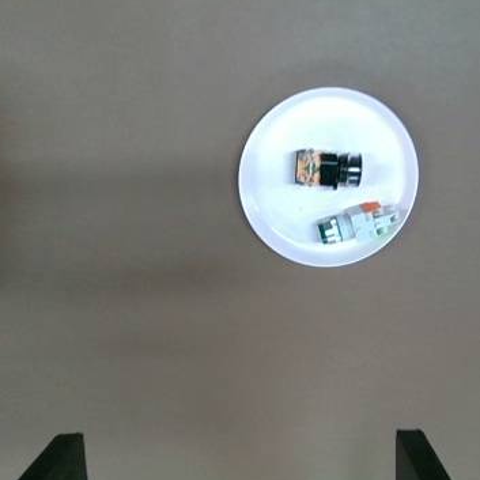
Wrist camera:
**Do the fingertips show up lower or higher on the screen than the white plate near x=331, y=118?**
lower

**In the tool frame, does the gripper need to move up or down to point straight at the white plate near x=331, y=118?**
up

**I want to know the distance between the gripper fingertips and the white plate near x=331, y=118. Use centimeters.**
41.7

